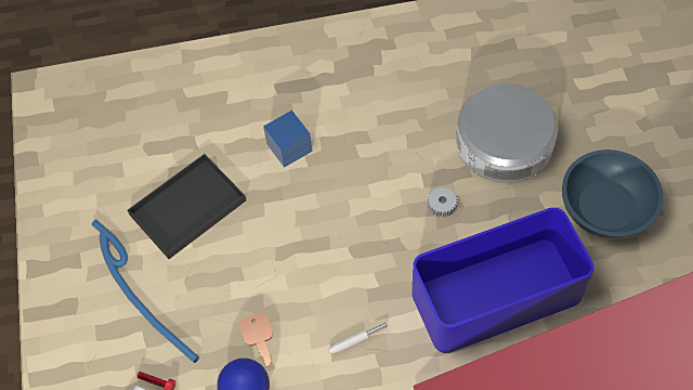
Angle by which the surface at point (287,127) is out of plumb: 90 deg
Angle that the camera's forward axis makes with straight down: 29 deg
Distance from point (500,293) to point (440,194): 9.9 centimeters
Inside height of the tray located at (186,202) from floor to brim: 0.8 centimeters
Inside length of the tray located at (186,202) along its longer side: 8.0 centimeters
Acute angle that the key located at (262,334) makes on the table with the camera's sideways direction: 71 deg
